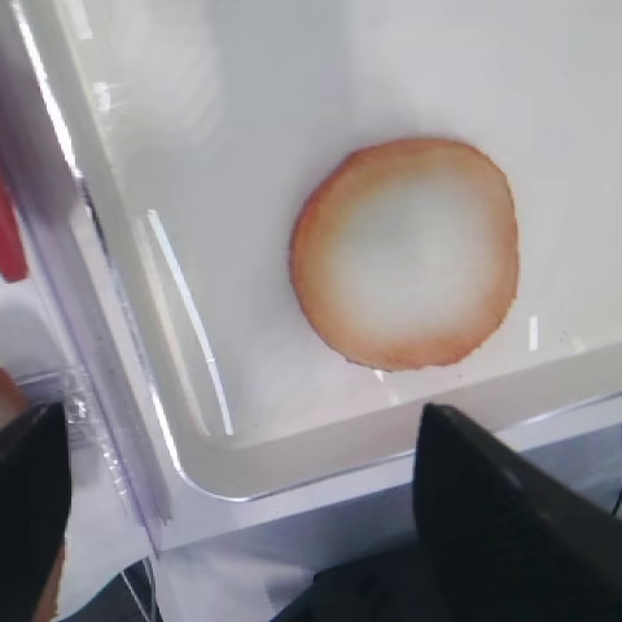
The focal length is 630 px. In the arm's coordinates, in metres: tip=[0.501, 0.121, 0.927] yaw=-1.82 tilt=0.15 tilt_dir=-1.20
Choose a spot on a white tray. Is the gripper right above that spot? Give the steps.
White tray: pixel (227, 106)
Spot straight below the gripper: (195, 250)
Offset right in the picture ≈ 0.014 m
Offset up in the picture ≈ 0.056 m
Picture right, in the arm's axes = (cos(yaw), sin(yaw)) = (cos(-1.82), sin(-1.82)) = (-0.247, -0.969)
Picture up, in the arm's axes = (-sin(yaw), cos(yaw)) = (0.969, -0.247)
Move = offset right * picture right + offset up * picture up = 0.014 * (-0.247, -0.969) + 0.056 * (0.969, -0.247) = (0.051, -0.027) m
Goal = tip + move = (0.501, 0.121) + (0.051, -0.027) = (0.552, 0.094) m
Length of the move = sqrt(0.051^2 + (-0.027)^2) = 0.058 m
Lined up (within 0.02 m)? 0.058 >= 0.02, so no
